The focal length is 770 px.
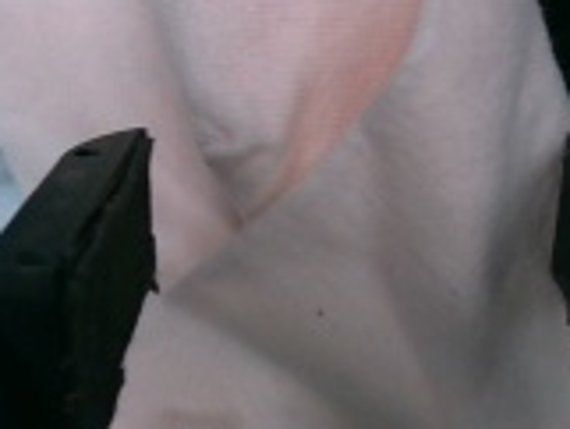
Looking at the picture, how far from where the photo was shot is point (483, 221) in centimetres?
9.1

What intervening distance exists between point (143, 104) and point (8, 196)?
4.8 centimetres

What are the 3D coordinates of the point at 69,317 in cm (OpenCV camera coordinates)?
(-1.9, 0.9, 6.9)

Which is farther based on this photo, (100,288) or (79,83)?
(79,83)

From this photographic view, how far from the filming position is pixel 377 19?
0.293 feet

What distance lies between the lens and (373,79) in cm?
9.1

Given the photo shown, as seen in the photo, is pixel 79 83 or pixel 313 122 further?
pixel 79 83

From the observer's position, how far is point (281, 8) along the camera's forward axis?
0.091 metres

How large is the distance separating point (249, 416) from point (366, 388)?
2.3 cm

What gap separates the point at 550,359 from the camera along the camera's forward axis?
0.097 meters

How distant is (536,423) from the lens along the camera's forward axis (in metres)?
0.099

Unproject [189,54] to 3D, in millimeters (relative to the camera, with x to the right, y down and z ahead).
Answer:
(-12, -19, 92)

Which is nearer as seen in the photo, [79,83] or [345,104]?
[345,104]

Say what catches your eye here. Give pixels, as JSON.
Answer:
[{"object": "pink sock", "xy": [320, 179]}]

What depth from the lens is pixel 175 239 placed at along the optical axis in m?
0.100

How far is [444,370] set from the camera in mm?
98

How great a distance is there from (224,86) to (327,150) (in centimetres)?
1.4
